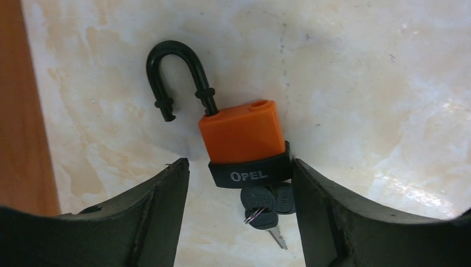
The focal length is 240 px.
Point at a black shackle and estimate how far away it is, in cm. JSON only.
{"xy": [169, 47], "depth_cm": 12.1}
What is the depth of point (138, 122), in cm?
14.8
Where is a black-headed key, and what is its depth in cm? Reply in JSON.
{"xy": [257, 197], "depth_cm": 14.5}
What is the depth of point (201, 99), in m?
0.13
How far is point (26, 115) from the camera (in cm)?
14.0
